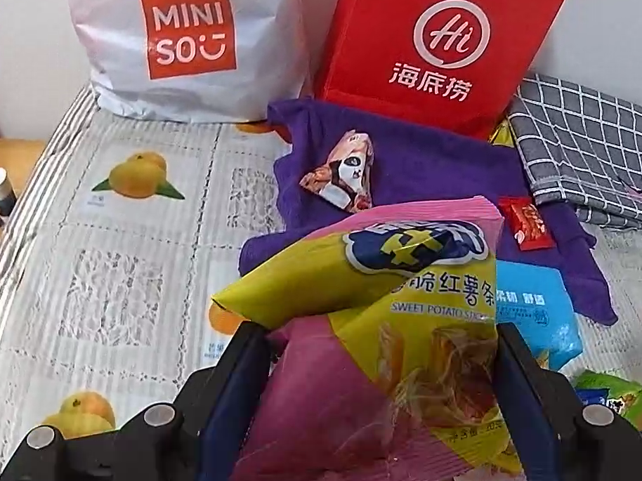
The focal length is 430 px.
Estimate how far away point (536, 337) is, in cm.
31.0
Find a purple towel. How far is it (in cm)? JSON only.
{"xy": [418, 164], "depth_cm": 50.1}
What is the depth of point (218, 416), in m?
0.076
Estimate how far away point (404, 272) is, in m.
0.105
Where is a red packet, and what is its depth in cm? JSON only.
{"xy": [531, 234], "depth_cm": 46.1}
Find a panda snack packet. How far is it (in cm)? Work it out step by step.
Pixel: (340, 180)
Endpoints: (328, 154), (369, 194)
Size in pixels = √((369 − 328)² + (194 − 154)²) = 57 px
True size ≈ 5.2 cm
Distance = focal length × true size ÷ size in pixels = 430 × 5.2 ÷ 57 = 39.2 cm
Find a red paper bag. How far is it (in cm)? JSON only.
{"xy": [445, 12], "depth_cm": 40.7}
